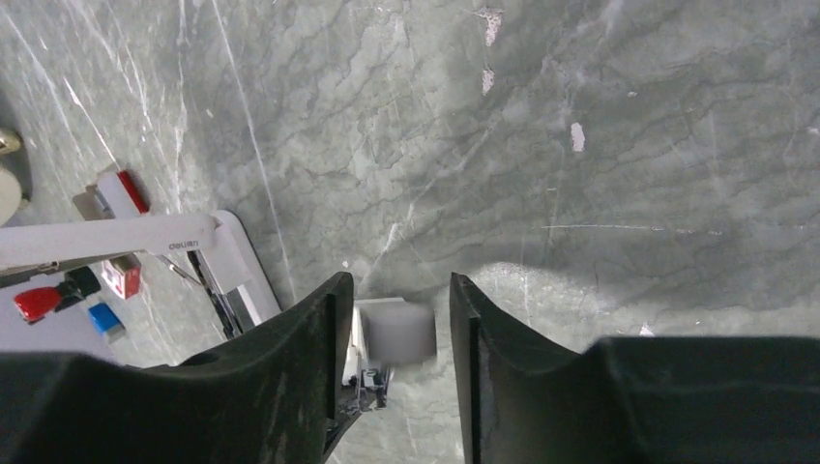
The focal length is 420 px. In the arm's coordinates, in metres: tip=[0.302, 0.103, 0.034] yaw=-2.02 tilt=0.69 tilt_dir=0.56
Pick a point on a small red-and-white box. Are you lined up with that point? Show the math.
Small red-and-white box: at (121, 268)
Going straight down, the gripper lands at: (442, 248)
Gap right in the image ≈ -0.345 m
Gap up in the image ≈ -0.137 m
Image right, in the arm's axes = (cos(yaw), sin(yaw)) = (cos(-2.02), sin(-2.02)) = (-0.434, -0.901)
Image up, in the arm's axes = (-sin(yaw), cos(yaw)) = (0.901, -0.434)
Move = gap right * image right + gap up * image up = -0.345 * (-0.434, -0.901) + (-0.137) * (0.901, -0.434) = (0.026, 0.370) m
New position = tip + move = (0.302, 0.103) + (0.026, 0.370) = (0.328, 0.473) m
Distance to move = sqrt(0.026^2 + 0.370^2) = 0.371 m
Lined up (within 0.02 m)? 0.371 >= 0.02, so no
